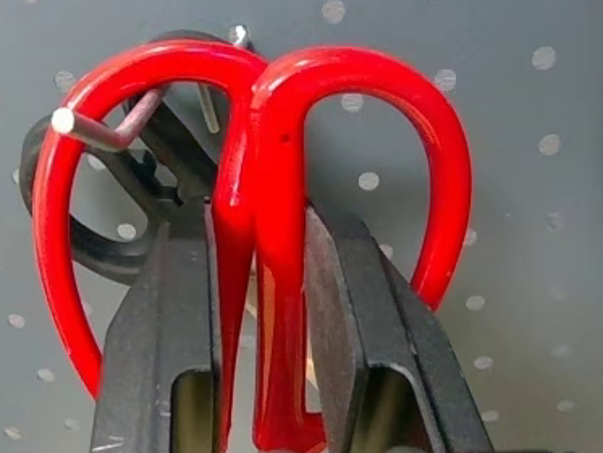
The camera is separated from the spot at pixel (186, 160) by 150 millimeters.
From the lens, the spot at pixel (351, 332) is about 91 millimeters away.
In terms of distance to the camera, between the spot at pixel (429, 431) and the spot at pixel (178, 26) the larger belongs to the spot at pixel (178, 26).
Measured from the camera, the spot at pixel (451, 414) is 80 millimeters away.
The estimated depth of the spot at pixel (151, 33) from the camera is 157 millimeters.
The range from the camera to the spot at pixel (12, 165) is 174 millimeters.
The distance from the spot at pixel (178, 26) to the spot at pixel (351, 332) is 100 millimeters.
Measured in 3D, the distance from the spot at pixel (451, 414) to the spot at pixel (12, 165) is 143 millimeters.
